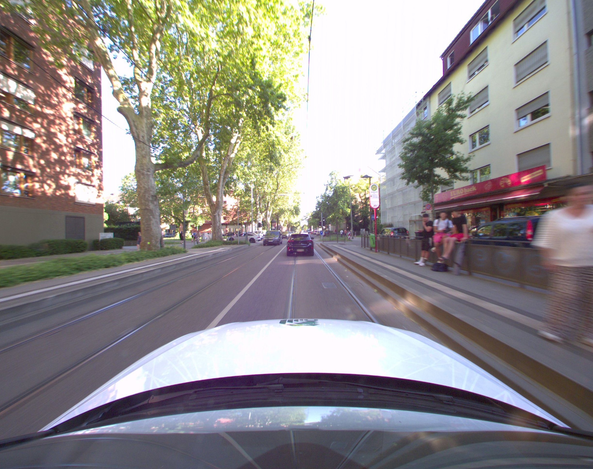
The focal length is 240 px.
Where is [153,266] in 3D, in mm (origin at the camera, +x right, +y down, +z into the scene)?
(-5197, 1159, 8598)

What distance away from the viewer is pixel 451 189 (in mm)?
19833

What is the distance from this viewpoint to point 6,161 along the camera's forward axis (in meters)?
15.4

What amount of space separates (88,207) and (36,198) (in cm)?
434

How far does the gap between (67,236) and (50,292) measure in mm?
20252

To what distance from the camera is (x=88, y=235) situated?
21.5m

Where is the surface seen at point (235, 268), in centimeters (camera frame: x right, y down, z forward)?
(-262, 142, 1021)

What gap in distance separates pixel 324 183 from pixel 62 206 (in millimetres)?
40136

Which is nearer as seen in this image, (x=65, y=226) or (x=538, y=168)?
(x=538, y=168)

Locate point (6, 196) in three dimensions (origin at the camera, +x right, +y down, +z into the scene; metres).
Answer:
(-19.05, -2.46, 15.40)

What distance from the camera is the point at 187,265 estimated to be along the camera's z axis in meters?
10.3

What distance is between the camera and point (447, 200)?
19965 millimetres

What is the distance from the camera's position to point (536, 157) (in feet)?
44.6

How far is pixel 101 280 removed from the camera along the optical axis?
6.29 meters

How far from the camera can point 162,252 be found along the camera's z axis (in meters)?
12.7

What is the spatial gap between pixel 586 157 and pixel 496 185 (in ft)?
13.9

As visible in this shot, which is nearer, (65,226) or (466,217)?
(466,217)

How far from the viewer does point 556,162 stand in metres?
12.5

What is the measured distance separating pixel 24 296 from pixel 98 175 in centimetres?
2349

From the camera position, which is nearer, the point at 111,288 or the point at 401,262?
the point at 111,288

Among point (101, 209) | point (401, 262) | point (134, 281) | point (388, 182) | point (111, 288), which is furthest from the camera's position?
point (388, 182)

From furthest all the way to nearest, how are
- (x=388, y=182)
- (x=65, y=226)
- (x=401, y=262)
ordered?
(x=388, y=182)
(x=65, y=226)
(x=401, y=262)

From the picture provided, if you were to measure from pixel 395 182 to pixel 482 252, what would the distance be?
26.8m
